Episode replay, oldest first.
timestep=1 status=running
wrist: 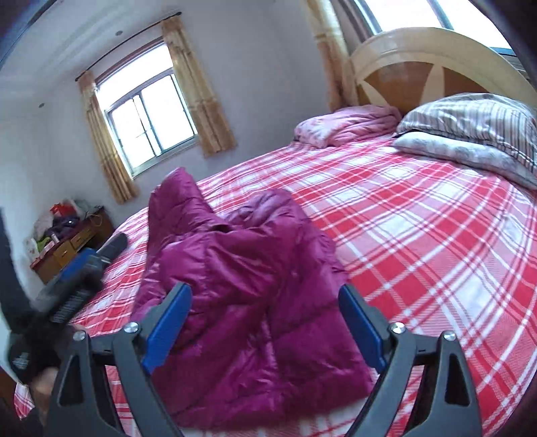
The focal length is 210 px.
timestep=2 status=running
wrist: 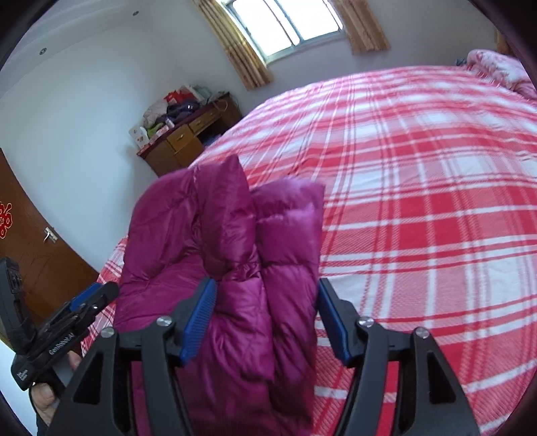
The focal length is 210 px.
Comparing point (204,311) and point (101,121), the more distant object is point (101,121).
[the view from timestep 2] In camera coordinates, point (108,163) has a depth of 1.71 m.
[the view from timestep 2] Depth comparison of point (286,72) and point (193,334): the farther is point (286,72).
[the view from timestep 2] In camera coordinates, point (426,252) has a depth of 0.12 m.
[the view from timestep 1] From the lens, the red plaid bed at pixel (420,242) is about 0.23 m away.
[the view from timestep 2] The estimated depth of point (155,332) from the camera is 0.07 m.
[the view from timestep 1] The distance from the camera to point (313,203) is 0.45 m.
